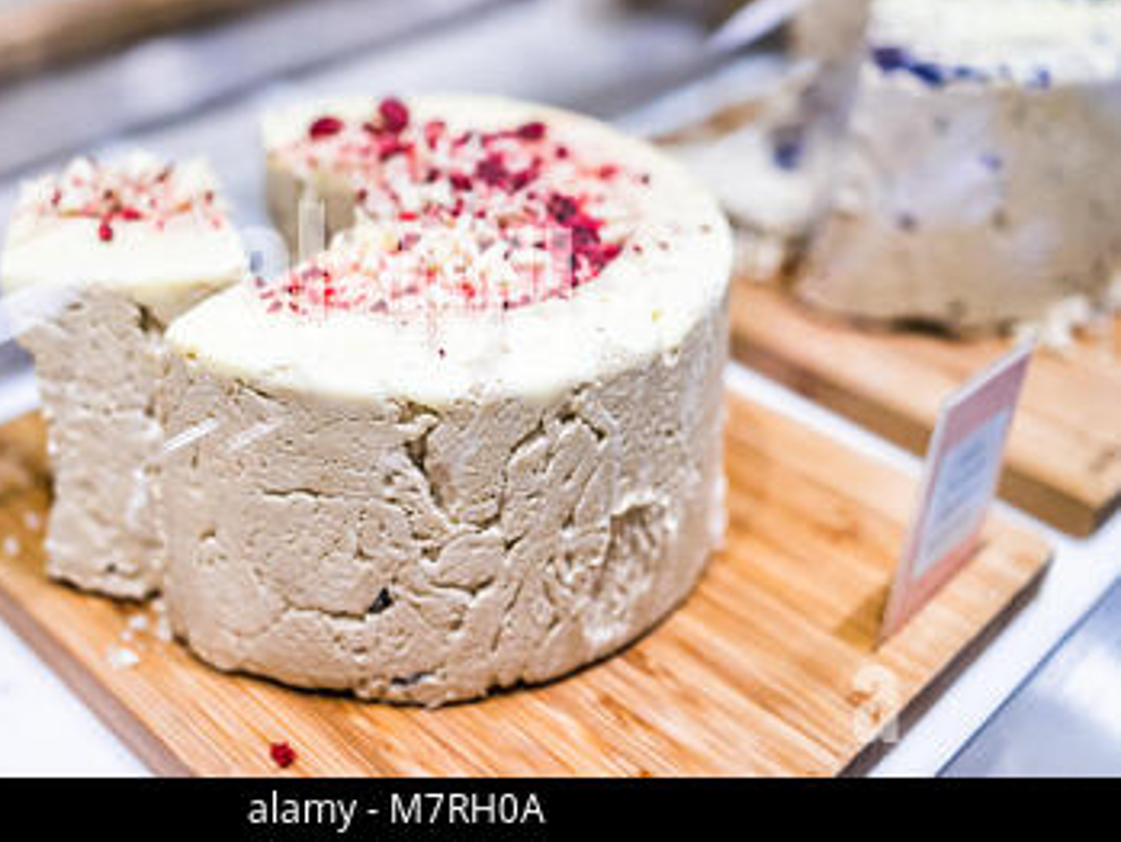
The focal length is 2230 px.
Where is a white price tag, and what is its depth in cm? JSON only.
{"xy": [955, 486], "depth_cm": 87.6}
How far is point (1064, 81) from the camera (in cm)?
104.3
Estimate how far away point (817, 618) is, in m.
0.923
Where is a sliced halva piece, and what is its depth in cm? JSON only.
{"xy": [448, 406], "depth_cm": 80.8}
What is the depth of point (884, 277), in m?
1.102
